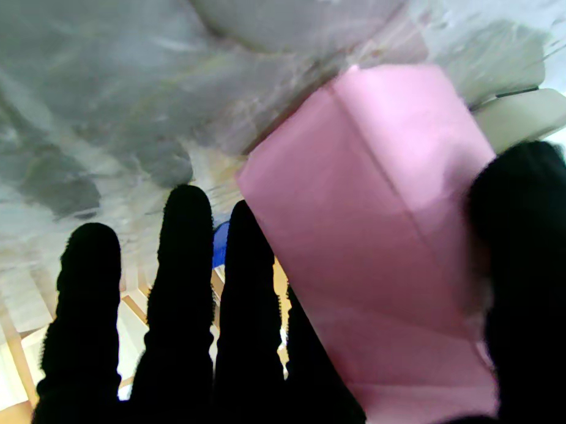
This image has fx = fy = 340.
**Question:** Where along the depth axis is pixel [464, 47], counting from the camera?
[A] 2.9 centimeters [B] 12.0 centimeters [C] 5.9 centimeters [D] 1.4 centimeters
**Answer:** [B] 12.0 centimeters

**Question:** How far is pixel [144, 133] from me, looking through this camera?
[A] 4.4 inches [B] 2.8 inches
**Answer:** [B] 2.8 inches

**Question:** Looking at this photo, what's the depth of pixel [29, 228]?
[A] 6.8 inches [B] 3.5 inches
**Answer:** [B] 3.5 inches

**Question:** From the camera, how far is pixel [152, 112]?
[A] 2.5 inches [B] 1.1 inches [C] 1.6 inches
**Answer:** [A] 2.5 inches

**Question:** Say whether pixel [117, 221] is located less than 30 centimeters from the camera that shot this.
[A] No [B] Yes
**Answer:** [B] Yes

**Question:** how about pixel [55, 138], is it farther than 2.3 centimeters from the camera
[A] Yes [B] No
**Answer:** [A] Yes

